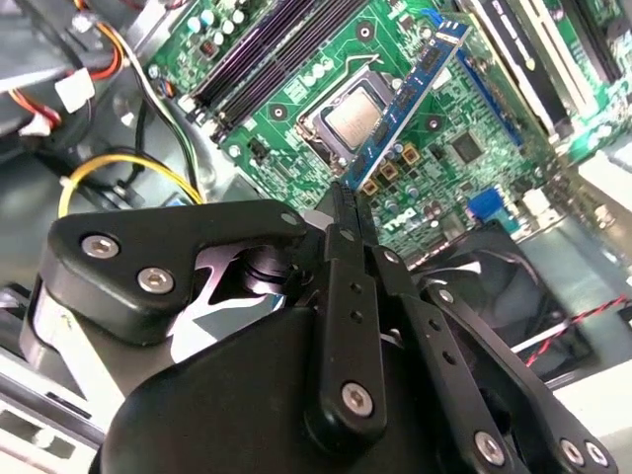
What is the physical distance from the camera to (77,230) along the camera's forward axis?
2.96 inches

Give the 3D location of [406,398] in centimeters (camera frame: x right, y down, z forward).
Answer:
(1.9, 3.4, 8.0)

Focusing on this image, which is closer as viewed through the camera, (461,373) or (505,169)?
(461,373)

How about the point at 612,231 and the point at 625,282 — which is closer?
the point at 625,282

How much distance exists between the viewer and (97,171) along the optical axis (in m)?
0.31

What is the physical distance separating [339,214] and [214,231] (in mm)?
60

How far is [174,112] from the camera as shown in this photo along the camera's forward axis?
0.902 ft

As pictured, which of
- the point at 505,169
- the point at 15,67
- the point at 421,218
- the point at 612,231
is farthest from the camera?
the point at 421,218

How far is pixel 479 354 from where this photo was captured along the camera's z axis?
106mm

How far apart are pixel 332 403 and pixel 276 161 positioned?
0.786 feet

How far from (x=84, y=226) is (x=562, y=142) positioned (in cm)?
21.8

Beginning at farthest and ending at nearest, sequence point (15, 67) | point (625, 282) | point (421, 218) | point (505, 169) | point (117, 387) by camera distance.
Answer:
point (421, 218) > point (505, 169) > point (625, 282) > point (15, 67) > point (117, 387)

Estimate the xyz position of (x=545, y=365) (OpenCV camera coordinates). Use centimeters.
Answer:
(10.5, 6.0, 17.7)

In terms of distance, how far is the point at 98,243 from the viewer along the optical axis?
0.07 metres

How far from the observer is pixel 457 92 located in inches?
10.01

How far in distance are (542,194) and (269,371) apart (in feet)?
0.85

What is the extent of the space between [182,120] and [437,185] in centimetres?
19.2

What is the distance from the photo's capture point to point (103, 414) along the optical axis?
0.225 feet

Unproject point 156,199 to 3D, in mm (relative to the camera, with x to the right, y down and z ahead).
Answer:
(-129, -28, 319)

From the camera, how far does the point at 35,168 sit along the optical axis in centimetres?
28.4

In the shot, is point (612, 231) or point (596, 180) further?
point (596, 180)

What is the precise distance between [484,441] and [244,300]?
0.07 metres

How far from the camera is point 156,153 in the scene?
0.30 m
